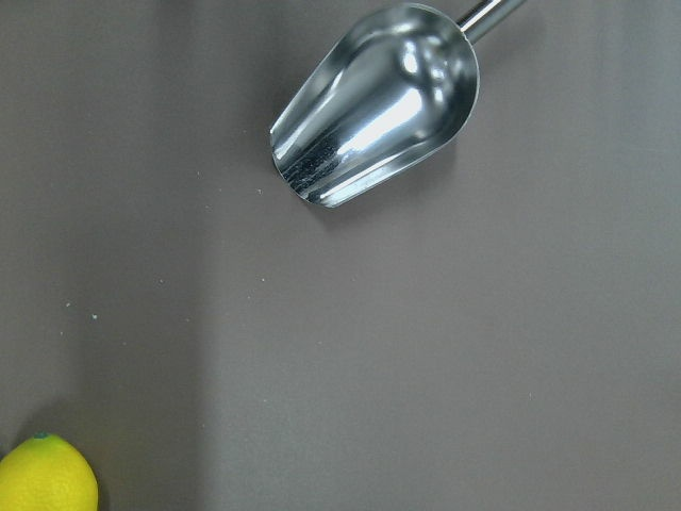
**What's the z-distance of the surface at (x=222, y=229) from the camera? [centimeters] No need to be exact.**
34

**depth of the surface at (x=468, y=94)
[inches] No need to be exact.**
12

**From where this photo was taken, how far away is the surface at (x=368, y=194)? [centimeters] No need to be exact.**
35

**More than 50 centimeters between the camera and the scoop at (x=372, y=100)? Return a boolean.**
False

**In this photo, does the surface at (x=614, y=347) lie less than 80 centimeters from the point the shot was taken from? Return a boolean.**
True

